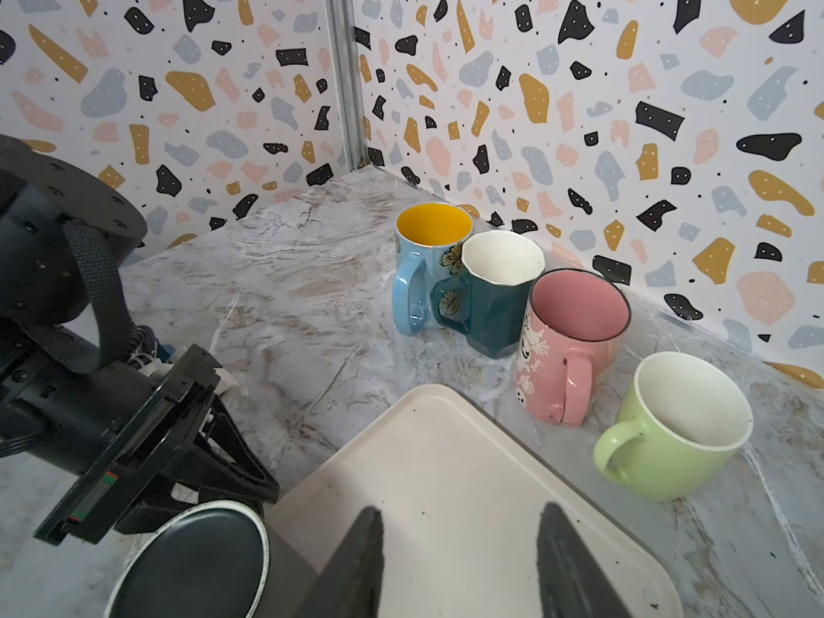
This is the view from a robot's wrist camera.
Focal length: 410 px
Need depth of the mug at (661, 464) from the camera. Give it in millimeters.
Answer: 300 mm
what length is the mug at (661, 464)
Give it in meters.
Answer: 0.12 m
